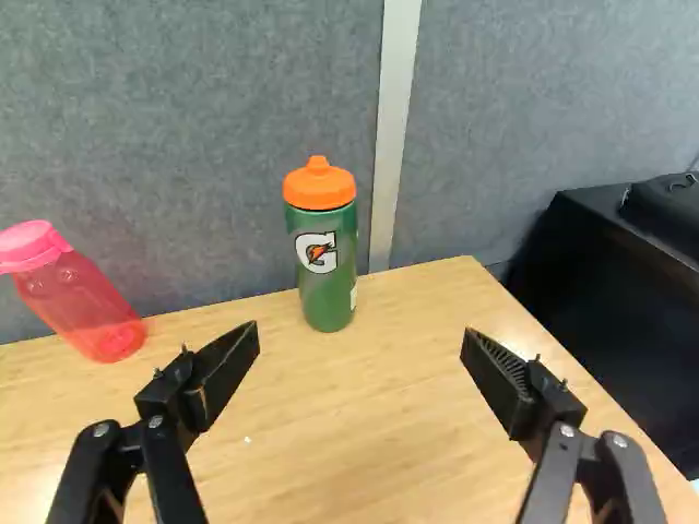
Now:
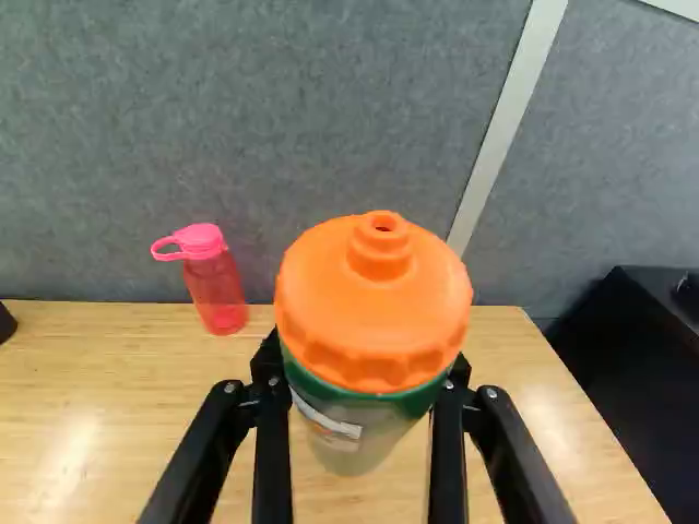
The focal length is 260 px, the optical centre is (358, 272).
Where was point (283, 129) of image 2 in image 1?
[103, 70]
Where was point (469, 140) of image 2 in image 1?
[362, 55]
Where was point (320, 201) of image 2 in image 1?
[196, 166]
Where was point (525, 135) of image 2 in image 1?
[430, 42]
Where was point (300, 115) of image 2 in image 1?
[121, 45]
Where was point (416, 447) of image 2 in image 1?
[368, 439]
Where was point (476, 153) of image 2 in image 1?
[377, 73]
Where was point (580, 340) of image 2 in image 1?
[535, 276]
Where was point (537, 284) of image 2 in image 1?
[483, 227]
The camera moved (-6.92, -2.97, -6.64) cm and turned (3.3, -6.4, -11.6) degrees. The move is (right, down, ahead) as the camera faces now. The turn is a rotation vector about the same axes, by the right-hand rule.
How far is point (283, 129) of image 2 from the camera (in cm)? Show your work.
Same point in image 1: (103, 70)
Lens distortion: too large to triangulate
Depth ≈ 32.3 cm
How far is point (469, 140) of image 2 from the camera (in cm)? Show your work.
Same point in image 1: (362, 55)
Lens distortion: small
Without the rotation = (362, 55) rotated by (-3.3, 6.4, 11.6) degrees = (431, 84)
Parallax in y = 84 − 140 = -56 px
Pixels from centre = 84 − 272 = -188 px
Depth = (focal length × move down − pixels from centre × move ahead) / parallax = (260 × (-2.97) − (-188) × (-6.64)) / (-56) = (-772.2 − 1248.32) / (-56) = -2020.52 / (-56) = 36.1 cm
